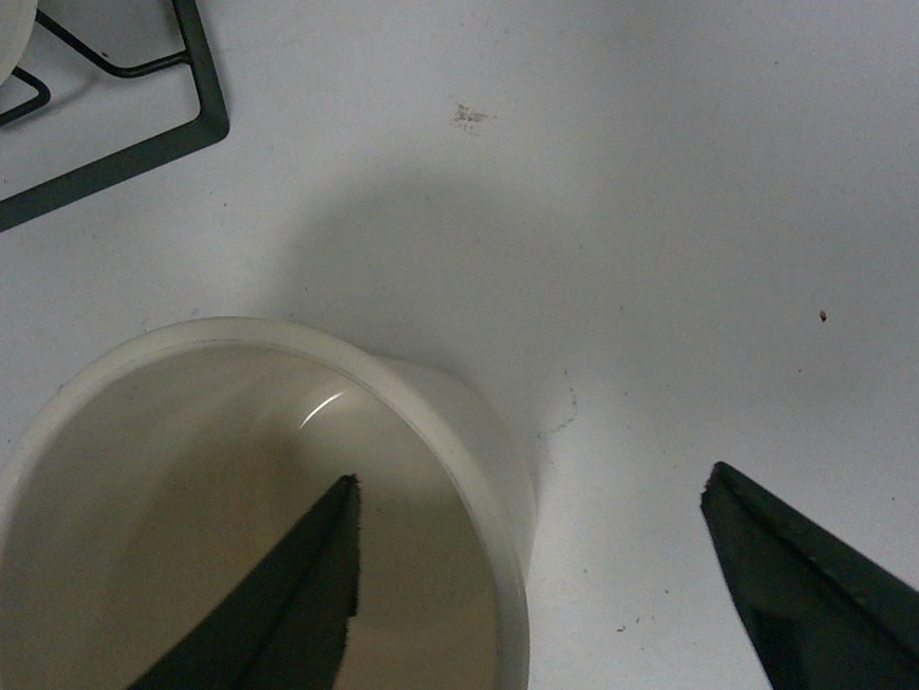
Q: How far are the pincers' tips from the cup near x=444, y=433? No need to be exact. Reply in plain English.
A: Roughly 2 centimeters.
